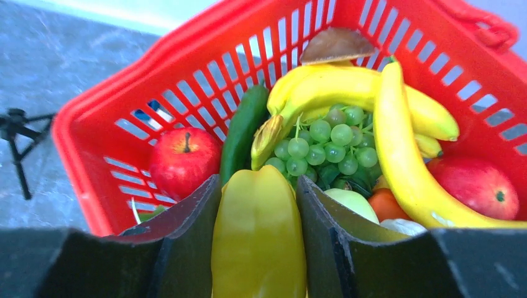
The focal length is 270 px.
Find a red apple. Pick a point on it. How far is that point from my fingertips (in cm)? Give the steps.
Where the fingertips would meet: at (259, 180), depth ≈ 15.0 cm
Red apple: at (185, 158), depth ≈ 25.5 cm
Forward = object depth - fingertip depth = 25.5 - 15.0 = 10.5 cm
Right of the fingertips ≈ -7.1 cm
Down from the fingertips ≈ -0.9 cm
Distance = √(forward² + right² + down²) = √(10.5² + (-7.1)² + (-0.9)²) = 12.7 cm
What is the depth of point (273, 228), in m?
0.113
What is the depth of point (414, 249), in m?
0.040
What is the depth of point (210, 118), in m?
0.327
